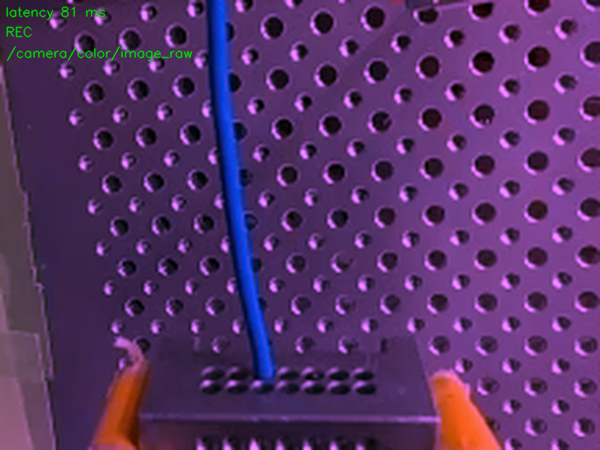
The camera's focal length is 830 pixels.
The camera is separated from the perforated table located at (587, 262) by 34.7 cm.
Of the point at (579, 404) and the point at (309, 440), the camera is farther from the point at (579, 404).
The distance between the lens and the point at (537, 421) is 37.5 cm.
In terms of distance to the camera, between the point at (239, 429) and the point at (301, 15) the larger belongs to the point at (301, 15).
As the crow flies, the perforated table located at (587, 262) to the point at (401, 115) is 9.8 cm.
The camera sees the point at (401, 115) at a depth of 33.8 cm.
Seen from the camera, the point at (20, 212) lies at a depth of 38.4 cm.
